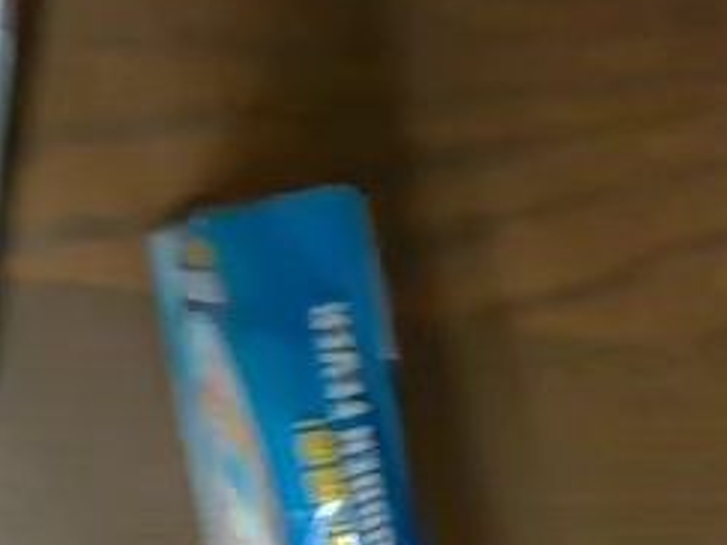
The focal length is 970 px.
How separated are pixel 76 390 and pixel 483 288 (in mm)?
111

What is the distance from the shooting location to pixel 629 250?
0.28m

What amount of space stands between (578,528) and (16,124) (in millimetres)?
186

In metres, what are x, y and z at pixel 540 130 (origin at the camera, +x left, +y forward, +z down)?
(-0.046, 0.271, -0.037)

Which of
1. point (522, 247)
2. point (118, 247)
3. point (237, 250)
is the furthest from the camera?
point (522, 247)

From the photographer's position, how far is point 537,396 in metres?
0.27

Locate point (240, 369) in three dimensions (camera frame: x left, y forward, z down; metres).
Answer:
(0.019, 0.150, 0.015)

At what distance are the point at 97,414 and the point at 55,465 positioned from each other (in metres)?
0.02

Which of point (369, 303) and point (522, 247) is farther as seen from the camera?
point (522, 247)

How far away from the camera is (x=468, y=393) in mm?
267

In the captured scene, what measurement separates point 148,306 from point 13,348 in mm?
36

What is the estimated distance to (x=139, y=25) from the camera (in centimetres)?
24.6

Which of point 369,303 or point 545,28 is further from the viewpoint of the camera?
point 545,28

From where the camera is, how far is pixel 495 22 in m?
0.27

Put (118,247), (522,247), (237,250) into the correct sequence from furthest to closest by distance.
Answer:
(522,247), (118,247), (237,250)

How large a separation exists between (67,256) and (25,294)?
15mm

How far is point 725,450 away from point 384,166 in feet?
0.41

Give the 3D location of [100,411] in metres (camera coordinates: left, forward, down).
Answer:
(0.068, 0.243, 0.036)

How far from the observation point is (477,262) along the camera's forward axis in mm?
267

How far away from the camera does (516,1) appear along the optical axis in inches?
10.60

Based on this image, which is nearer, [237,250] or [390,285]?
[237,250]

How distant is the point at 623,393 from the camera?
0.909ft

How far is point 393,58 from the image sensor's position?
261 millimetres
